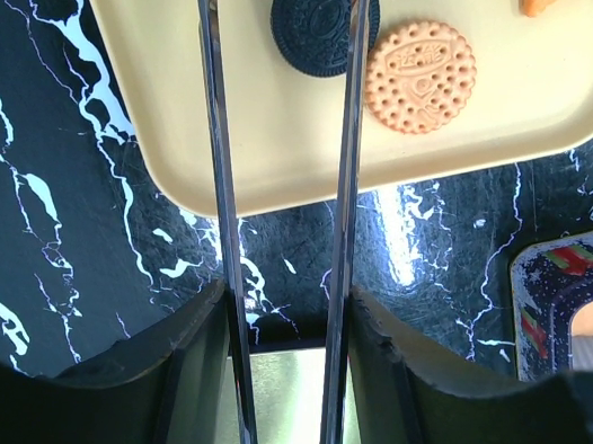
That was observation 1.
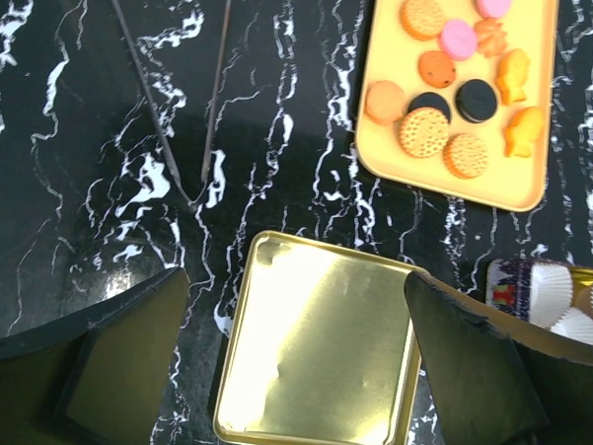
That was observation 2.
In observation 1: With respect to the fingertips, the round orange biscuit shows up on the right side of the frame.
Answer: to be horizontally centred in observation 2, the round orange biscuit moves left.
